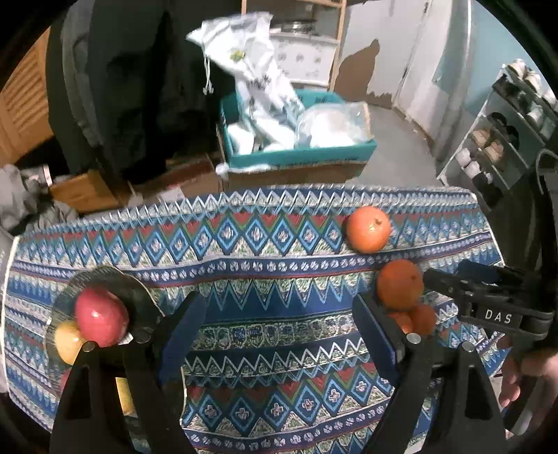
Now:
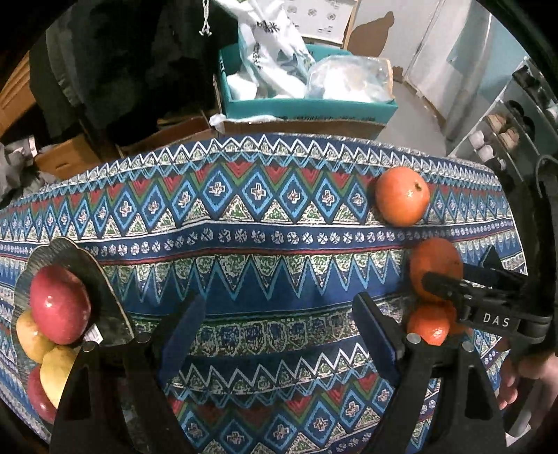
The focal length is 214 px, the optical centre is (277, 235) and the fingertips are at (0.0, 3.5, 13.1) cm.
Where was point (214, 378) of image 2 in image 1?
[227, 365]
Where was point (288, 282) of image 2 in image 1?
[279, 297]
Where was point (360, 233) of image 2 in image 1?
[335, 260]
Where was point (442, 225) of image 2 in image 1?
[412, 247]
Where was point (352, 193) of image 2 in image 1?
[329, 230]
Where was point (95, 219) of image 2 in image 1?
[129, 252]
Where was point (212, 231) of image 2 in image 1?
[225, 263]
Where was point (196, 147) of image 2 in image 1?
[209, 200]
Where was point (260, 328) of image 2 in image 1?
[260, 329]
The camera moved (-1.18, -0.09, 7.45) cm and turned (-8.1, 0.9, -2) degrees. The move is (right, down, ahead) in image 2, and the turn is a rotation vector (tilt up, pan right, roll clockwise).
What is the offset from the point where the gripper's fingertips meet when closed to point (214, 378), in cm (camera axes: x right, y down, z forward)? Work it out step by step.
Same point in image 1: (227, 365)
Lens distortion: large, but it mostly cancels out here
Corrected for the turn = (227, 365) rotated by (8.1, -0.9, 2) degrees = (223, 325)
Shift in y = 325 − 378 = -53 px
Pixels from centre = 325 − 235 = 90 px
Depth = (focal length × move down − pixels from centre × move ahead) ÷ shift = (214 × (-0.09) − 90 × 7.45) ÷ (-53) = (-19.26 − 670.5) ÷ (-53) = -689.76 ÷ (-53) = 13.0 cm
Right of the camera ≈ -4.7 cm
Down from the camera ≈ 10.7 cm
From the fingertips = (right, down, depth) − fingertips = (-4.7, 10.7, 13.0) − (0.0, 3.5, 13.1) = (-4.7, 7.2, -0.1) cm
Would the fingertips close on that exact spot? no
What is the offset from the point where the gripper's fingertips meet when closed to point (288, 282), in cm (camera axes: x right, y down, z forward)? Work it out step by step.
Same point in image 1: (279, 297)
Lens distortion: too large to triangulate
Depth by eye ≈ 16.9 cm
Right of the camera = (x − centre x) × depth ÷ focal length = (288 − 277) × 16.9 ÷ 214 = 0.9 cm
Down from the camera = (y − centre y) × depth ÷ focal length = (282 − 235) × 16.9 ÷ 214 = 3.7 cm
From the fingertips = (right, down, depth) − fingertips = (0.9, 3.7, 16.9) − (0.0, 3.5, 13.1) = (0.9, 0.2, 3.8) cm
Would the fingertips close on that exact spot? no
